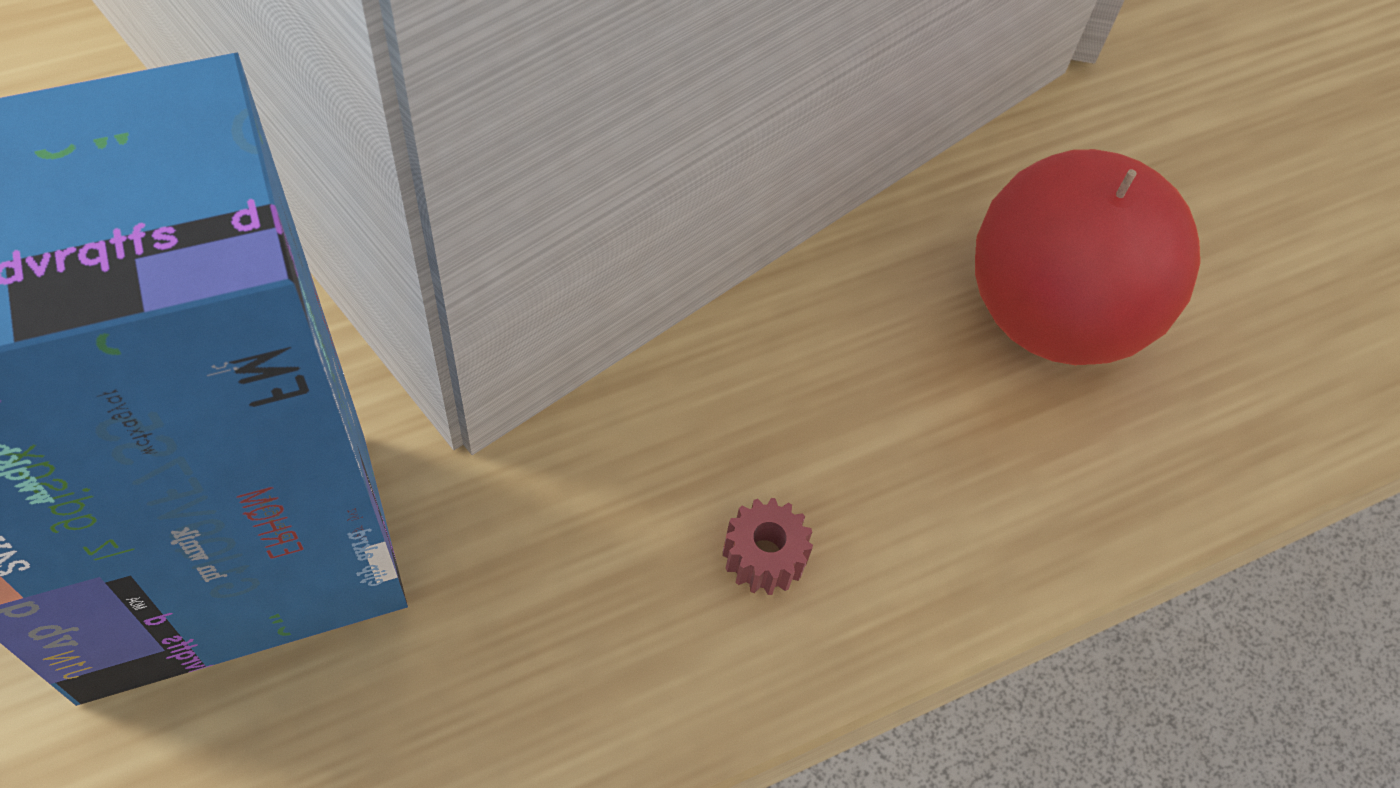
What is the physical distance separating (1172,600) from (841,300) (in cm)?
78.9

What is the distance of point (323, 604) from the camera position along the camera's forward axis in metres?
0.346

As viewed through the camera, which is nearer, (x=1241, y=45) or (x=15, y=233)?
(x=15, y=233)

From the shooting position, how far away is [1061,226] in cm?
38.1

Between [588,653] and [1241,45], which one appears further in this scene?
[1241,45]

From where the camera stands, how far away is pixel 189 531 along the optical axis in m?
0.289

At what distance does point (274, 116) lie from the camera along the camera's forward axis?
34.5cm

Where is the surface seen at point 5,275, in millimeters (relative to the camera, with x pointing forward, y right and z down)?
(224, -122, -21)

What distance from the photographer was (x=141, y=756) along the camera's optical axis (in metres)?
0.342

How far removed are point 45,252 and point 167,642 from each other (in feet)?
0.464

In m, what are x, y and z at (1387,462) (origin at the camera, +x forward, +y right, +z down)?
(0.417, 0.225, 0.022)

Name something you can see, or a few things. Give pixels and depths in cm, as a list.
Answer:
- box (168,393): 24.3 cm

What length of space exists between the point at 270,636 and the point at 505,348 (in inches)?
4.03

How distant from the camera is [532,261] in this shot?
0.336 meters

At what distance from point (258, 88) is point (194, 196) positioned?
11.9 cm

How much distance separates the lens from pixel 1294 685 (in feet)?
3.519

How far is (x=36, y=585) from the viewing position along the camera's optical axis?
0.286 meters

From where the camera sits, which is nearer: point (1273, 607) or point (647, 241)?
point (647, 241)
